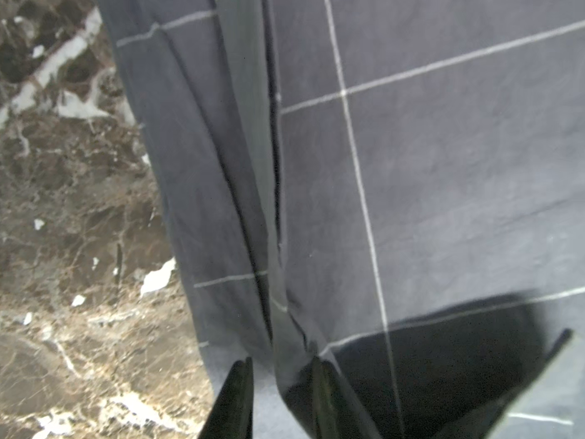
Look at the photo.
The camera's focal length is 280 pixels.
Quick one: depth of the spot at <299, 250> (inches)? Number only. 4.2
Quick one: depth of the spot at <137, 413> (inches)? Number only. 5.0
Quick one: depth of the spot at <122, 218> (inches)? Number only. 4.4
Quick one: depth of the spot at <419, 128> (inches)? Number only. 3.4
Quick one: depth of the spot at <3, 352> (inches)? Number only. 4.9
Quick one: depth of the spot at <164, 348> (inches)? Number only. 4.8
